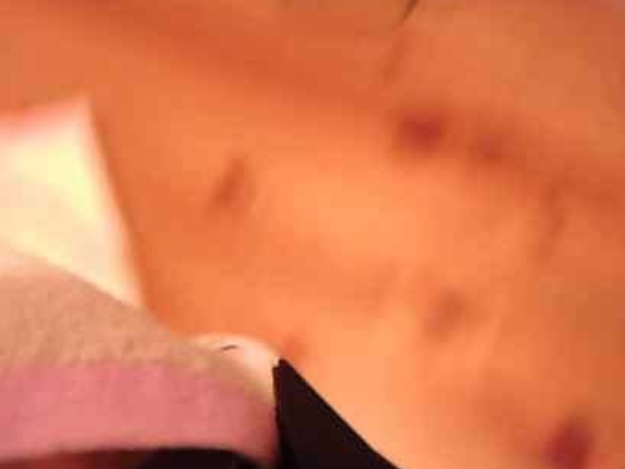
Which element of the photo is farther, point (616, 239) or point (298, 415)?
point (616, 239)

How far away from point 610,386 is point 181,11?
15.24 inches

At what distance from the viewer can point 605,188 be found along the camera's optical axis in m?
0.508

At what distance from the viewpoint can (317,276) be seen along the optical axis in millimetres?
452

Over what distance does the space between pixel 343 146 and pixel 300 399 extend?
387 mm

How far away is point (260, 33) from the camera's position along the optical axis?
0.515m

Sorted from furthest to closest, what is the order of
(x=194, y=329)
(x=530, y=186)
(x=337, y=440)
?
1. (x=530, y=186)
2. (x=194, y=329)
3. (x=337, y=440)

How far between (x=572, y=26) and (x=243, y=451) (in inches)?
21.25

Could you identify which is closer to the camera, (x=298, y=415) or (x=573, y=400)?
(x=298, y=415)

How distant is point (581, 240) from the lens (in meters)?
0.490

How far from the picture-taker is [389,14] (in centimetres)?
53.9

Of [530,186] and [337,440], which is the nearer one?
[337,440]

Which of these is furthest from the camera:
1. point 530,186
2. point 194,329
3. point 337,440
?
point 530,186

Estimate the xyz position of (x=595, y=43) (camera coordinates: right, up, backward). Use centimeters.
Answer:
(21.4, 14.6, -55.6)

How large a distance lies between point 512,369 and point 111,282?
256 mm

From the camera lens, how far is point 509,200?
1.618ft

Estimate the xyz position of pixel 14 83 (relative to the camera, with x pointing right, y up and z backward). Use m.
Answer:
(-0.206, 0.104, -0.469)

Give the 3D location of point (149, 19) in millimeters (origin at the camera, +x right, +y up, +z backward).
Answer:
(-119, 158, -505)

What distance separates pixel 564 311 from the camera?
0.469 meters

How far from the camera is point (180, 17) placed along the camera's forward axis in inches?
20.06

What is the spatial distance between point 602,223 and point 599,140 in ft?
0.216

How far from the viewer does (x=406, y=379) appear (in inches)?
17.19

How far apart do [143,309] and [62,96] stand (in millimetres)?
164
